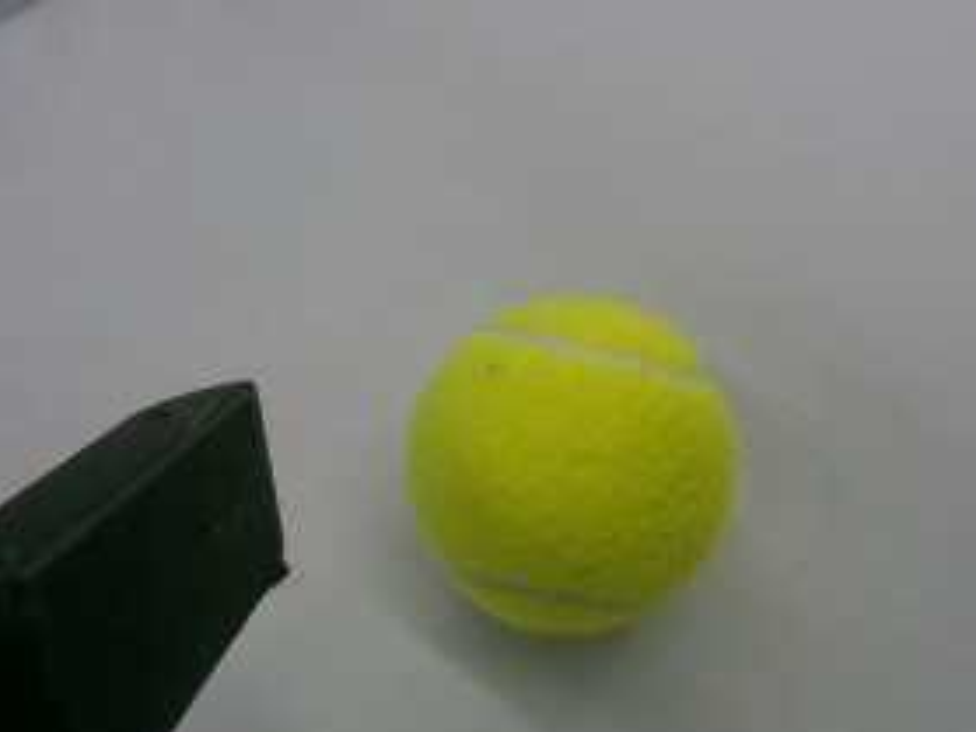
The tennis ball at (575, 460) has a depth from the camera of 13 cm.
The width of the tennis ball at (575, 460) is 6 cm.
